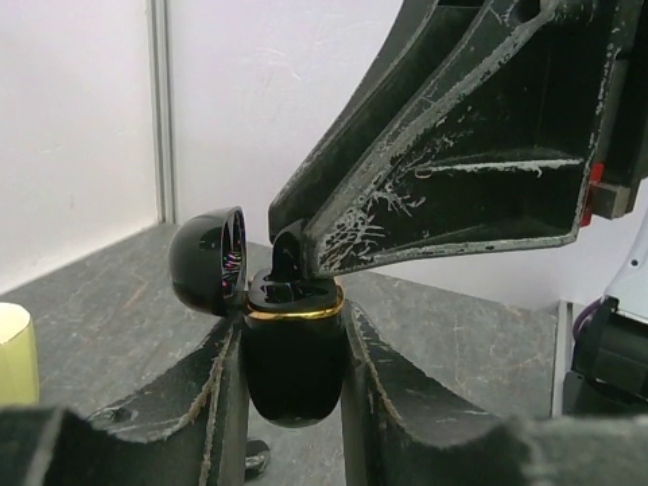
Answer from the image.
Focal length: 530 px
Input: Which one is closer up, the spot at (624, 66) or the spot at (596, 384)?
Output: The spot at (624, 66)
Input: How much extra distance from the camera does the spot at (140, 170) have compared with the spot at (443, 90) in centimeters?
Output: 83.2 centimetres
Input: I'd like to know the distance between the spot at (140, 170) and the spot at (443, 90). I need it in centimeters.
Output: 91.6 centimetres
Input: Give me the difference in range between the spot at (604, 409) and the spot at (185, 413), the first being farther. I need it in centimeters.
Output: 41.3 centimetres
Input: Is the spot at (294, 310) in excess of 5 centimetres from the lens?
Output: Yes
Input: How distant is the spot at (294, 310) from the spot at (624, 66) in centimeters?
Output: 10.9 centimetres
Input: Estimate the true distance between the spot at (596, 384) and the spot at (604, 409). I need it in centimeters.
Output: 2.3 centimetres
